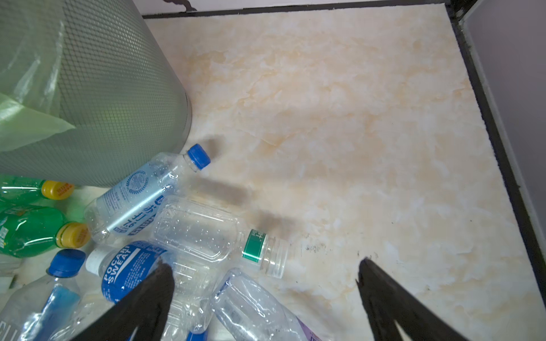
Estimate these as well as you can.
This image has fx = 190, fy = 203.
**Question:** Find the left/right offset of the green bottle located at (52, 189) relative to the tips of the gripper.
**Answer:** Around 29.8 cm left.

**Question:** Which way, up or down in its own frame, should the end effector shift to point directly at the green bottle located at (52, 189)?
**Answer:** Move the gripper down.

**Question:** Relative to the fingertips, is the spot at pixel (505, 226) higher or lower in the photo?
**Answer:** In the photo, the spot at pixel (505, 226) appears higher than the fingertips.

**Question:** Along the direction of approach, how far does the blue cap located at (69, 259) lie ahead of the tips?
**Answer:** 10.7 cm.

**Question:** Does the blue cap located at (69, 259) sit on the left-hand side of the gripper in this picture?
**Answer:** Yes.

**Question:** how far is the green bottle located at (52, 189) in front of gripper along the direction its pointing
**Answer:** Estimated 16.6 cm.

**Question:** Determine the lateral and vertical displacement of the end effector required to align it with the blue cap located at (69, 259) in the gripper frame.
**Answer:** Move 24.9 cm left and 12.9 cm down.

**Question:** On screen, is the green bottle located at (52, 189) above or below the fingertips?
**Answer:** In the photo, the green bottle located at (52, 189) is above the fingertips.

